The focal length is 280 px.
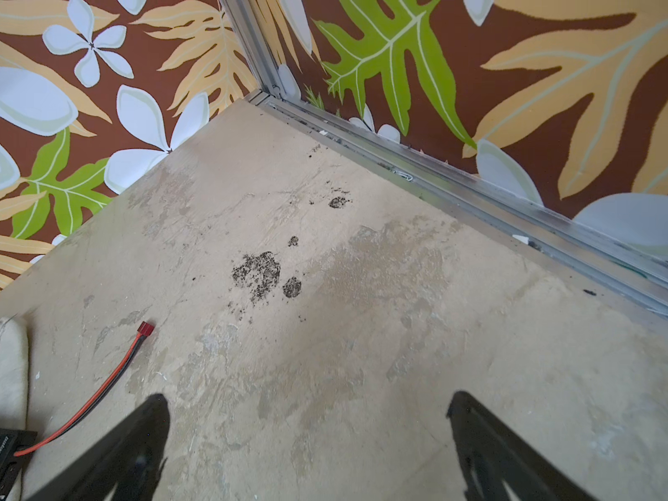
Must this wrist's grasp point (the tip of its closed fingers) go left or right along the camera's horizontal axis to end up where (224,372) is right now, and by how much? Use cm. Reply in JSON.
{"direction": "left", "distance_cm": 8.2}

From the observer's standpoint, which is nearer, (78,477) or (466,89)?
(78,477)

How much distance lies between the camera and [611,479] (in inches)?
5.92

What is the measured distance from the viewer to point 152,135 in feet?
1.51

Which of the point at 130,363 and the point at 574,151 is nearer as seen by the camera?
the point at 574,151

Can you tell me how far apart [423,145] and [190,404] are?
13.68 inches

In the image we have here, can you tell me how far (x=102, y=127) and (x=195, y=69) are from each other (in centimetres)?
17.4

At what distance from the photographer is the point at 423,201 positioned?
0.26 meters

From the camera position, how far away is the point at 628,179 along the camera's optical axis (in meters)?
0.21

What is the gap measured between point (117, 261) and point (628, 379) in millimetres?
479

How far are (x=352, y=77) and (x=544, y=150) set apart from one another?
228mm

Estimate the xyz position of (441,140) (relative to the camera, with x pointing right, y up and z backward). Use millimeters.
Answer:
(115, 112, -319)

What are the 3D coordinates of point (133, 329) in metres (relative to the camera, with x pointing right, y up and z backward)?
(-0.212, -0.078, -0.278)

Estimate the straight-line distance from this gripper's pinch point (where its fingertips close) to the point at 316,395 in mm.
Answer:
118

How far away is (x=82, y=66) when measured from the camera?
0.36 m

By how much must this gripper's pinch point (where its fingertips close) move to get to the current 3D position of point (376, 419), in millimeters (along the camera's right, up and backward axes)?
(37, -52, -92)

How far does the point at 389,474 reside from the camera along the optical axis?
0.17 metres

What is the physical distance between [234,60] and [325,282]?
1.486 ft

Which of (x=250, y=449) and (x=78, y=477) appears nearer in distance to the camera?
(x=78, y=477)

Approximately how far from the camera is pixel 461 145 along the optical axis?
30.4 cm

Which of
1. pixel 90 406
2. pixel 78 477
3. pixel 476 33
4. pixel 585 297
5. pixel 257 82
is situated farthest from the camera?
pixel 257 82

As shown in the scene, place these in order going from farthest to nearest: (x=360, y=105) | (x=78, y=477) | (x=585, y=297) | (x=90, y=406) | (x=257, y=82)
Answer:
(x=257, y=82) > (x=360, y=105) > (x=90, y=406) > (x=585, y=297) > (x=78, y=477)

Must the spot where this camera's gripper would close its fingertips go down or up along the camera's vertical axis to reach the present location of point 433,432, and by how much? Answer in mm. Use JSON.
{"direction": "down", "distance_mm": 52}

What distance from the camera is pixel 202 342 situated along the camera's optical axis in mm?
248

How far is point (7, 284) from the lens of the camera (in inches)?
16.90

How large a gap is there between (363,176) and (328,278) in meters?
0.11

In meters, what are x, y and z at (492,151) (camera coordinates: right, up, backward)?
(0.146, 0.087, -0.280)
